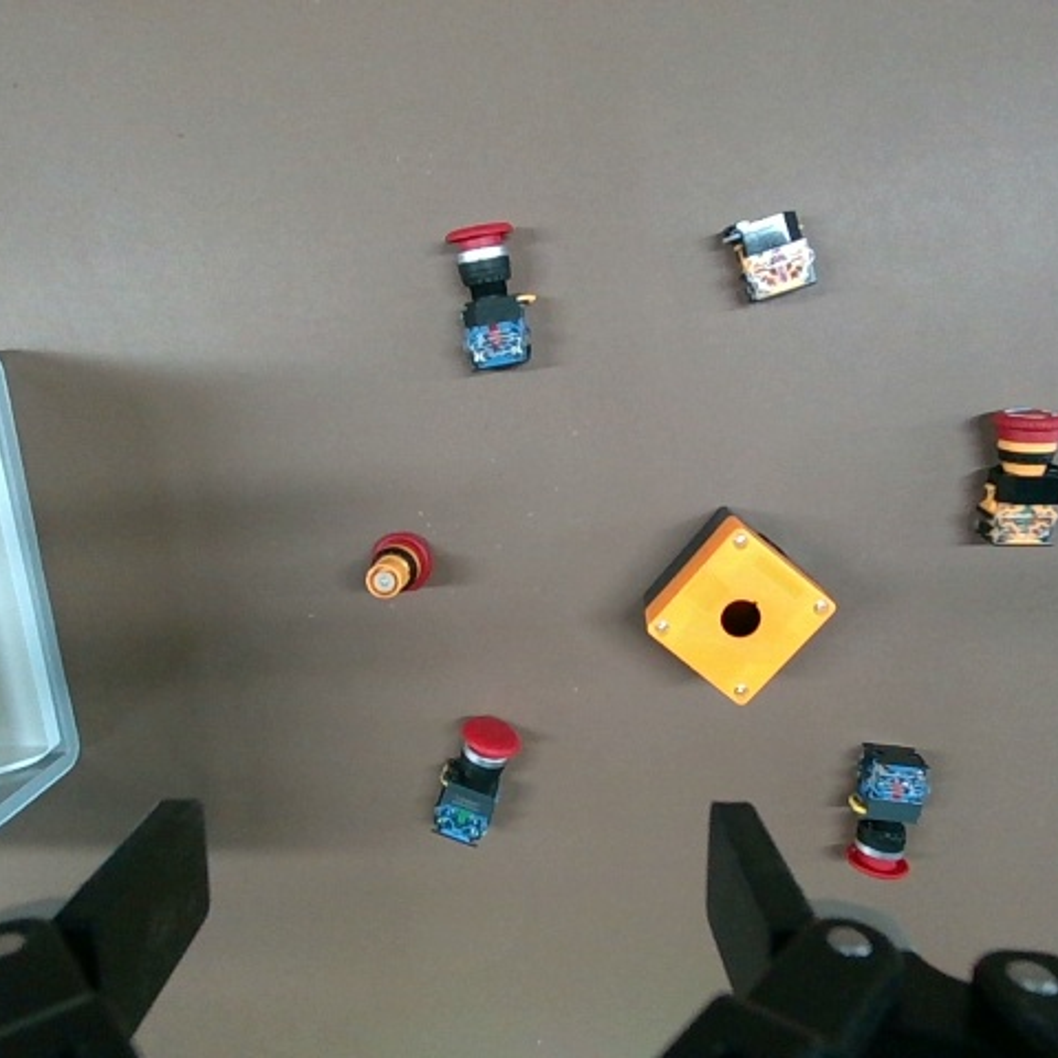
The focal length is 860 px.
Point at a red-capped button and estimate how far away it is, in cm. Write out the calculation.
Position in the image: (490, 737)
Endpoints: (463, 738), (519, 738)
Span in the image = 519 − 463 = 56 px
Real span ≈ 3.7 cm
Distance from the camera = focal length × real span ÷ span in the image = 860 × 3.7 ÷ 56 = 56.8 cm
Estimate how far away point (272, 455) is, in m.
0.53
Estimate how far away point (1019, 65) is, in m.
0.45
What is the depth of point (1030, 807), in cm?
54.2
